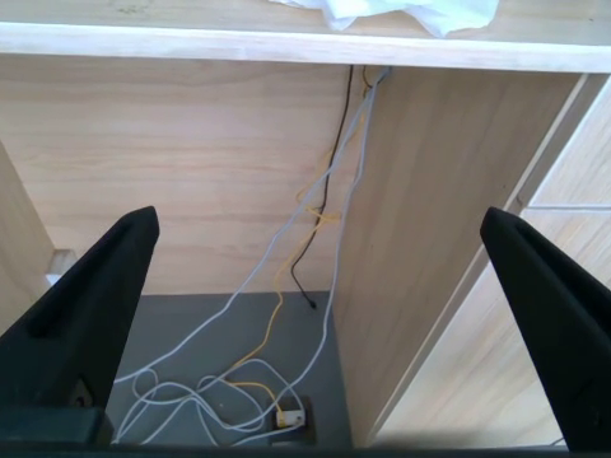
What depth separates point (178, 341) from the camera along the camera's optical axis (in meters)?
1.08

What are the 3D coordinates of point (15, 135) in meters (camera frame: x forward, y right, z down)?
(0.785, -0.553, -0.178)

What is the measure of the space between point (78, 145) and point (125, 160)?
0.09m

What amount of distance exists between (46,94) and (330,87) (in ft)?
1.66

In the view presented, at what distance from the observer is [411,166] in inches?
24.49

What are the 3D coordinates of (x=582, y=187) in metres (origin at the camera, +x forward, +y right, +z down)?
(0.420, 0.266, -0.040)

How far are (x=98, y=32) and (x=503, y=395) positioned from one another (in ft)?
2.36

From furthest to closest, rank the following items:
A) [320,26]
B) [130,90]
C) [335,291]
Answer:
[335,291] > [130,90] > [320,26]

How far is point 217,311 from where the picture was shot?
1.14m

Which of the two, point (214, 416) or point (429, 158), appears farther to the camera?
point (214, 416)

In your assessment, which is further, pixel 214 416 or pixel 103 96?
pixel 214 416

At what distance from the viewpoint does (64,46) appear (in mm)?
269

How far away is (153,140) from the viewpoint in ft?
2.70

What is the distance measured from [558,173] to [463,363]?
1.016 feet

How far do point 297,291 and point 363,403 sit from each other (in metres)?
0.39

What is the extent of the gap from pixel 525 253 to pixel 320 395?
100.9 cm

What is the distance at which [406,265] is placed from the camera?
648mm

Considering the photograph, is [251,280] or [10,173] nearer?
[10,173]

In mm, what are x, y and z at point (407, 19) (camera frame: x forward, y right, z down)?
(278, 65, -135)

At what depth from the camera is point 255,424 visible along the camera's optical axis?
3.197 feet

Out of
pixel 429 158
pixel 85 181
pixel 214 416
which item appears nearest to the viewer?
pixel 429 158

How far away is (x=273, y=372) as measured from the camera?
1.05 m

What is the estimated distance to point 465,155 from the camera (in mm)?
483
